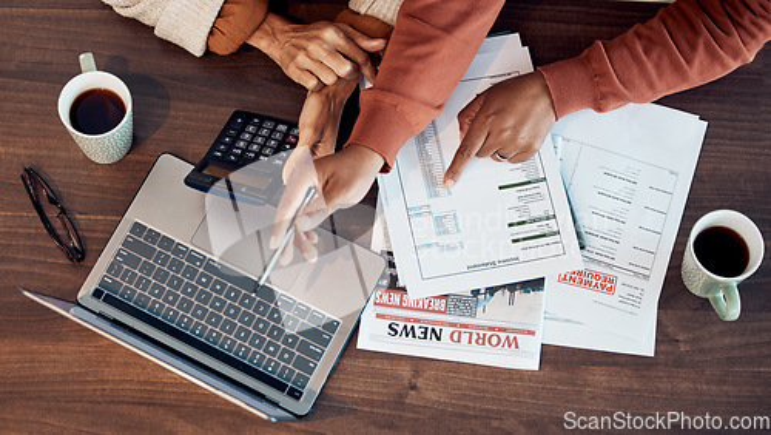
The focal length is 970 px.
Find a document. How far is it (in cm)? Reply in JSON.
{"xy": [480, 201], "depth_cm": 115.2}
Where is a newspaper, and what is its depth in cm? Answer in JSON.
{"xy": [454, 320], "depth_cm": 114.1}
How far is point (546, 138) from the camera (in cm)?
118.0
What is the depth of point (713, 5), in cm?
114.1
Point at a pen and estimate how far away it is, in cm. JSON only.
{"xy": [568, 195], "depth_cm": 116.7}
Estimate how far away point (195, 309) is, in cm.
112.8
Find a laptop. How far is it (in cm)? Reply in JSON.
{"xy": [219, 300], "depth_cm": 112.8}
